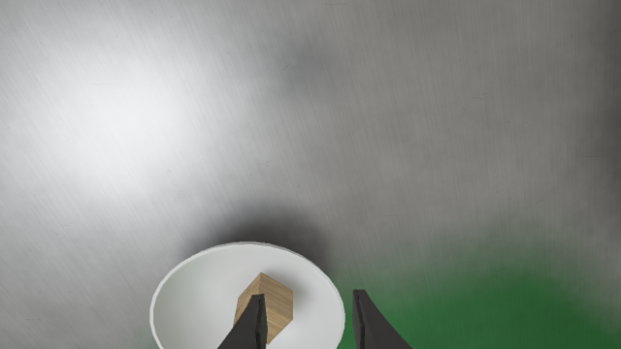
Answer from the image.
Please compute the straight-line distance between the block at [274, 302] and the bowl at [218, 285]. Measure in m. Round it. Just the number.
0.07

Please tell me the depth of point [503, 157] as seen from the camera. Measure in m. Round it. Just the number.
0.35

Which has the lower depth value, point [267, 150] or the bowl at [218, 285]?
point [267, 150]

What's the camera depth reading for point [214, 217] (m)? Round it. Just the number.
0.36

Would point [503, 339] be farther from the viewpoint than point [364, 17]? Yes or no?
Yes.

